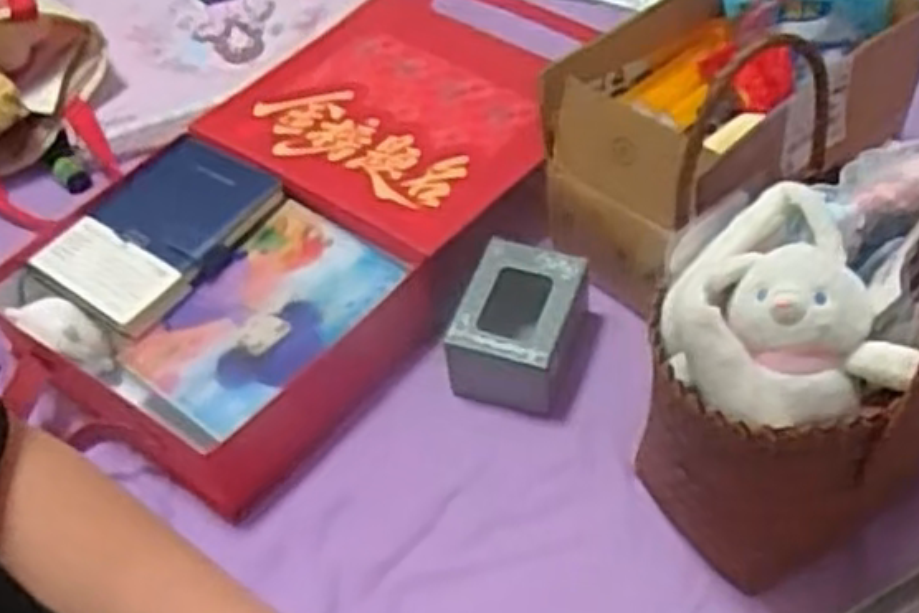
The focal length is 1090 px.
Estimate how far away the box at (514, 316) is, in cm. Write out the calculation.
Opposite edges: (535, 245), (493, 404)
Actual size ≈ 12.8 cm
Size in pixels = √((535 - 493)² + (404 - 245)²) = 164 px
Distance from the camera = focal length × actual size / size in pixels = 1090 × 12.8 / 164 = 85.1 cm
